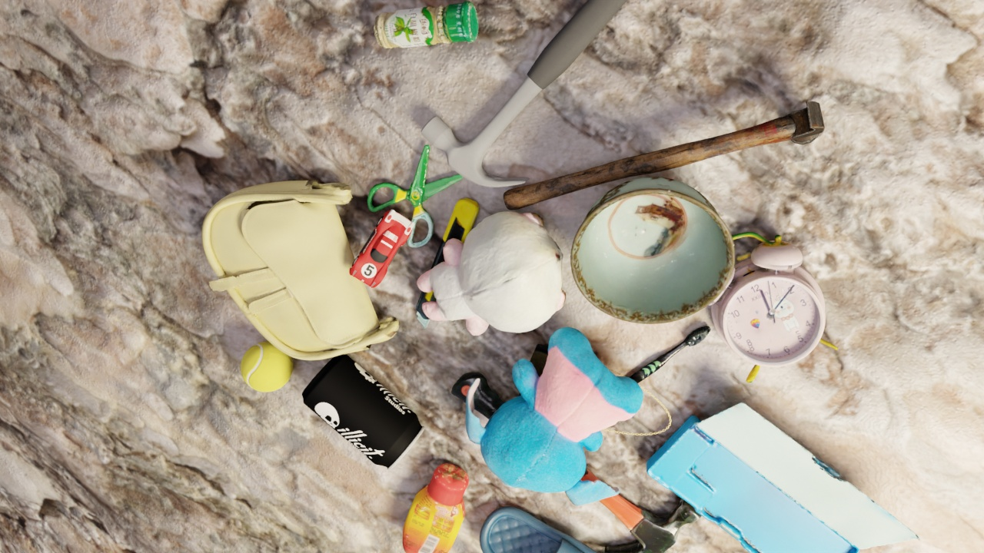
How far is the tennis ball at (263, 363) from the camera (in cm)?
91.6
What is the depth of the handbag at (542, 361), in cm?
84.5
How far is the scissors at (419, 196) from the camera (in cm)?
83.5
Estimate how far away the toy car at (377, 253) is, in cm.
82.6
